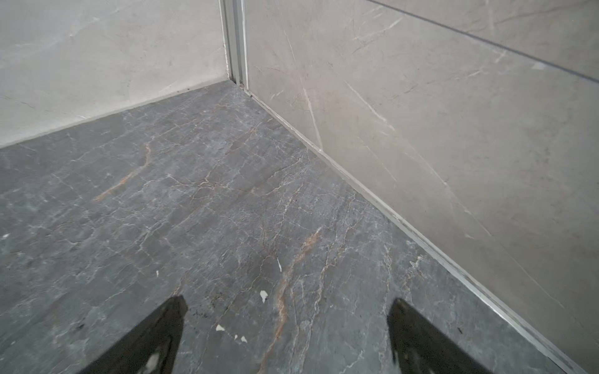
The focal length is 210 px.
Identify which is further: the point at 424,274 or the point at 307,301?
the point at 424,274

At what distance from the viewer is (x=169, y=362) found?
83 millimetres

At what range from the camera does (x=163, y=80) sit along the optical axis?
0.40 m

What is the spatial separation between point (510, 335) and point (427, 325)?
245mm

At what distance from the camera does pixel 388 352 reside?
194 mm

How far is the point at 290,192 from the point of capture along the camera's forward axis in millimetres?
290

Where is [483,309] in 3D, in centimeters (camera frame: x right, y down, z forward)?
(20.9, 12.4, 22.4)

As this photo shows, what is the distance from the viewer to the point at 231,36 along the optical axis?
1.381 feet

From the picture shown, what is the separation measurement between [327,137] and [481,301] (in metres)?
0.29

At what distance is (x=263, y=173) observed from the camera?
0.30 metres

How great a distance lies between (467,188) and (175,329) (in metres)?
0.31

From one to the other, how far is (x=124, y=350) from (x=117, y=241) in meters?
0.22

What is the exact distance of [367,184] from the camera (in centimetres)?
35.3

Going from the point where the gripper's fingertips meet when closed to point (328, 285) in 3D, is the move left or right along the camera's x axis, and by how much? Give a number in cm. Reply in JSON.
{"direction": "right", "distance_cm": 4.4}

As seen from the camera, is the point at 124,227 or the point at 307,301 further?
the point at 124,227

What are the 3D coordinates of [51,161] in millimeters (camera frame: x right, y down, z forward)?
(-328, -32, 290)

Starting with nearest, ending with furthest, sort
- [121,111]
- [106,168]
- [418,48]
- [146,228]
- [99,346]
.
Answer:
[99,346] → [418,48] → [146,228] → [106,168] → [121,111]

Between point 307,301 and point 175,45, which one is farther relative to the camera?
point 175,45

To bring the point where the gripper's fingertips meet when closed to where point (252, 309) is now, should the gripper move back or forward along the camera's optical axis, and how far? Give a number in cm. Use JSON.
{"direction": "forward", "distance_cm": 11.0}

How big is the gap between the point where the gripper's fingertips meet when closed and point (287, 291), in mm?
133

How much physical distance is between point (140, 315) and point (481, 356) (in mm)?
325

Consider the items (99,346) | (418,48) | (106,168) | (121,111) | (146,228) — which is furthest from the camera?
(121,111)

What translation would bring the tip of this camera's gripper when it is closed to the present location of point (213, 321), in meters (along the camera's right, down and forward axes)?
(-0.069, 0.068, 0.102)

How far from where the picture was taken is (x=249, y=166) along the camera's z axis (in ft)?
1.02

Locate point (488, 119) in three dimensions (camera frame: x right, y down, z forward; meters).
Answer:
(0.197, -0.062, 0.206)

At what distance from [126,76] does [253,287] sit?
1.307 feet

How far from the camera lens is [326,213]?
27.5cm
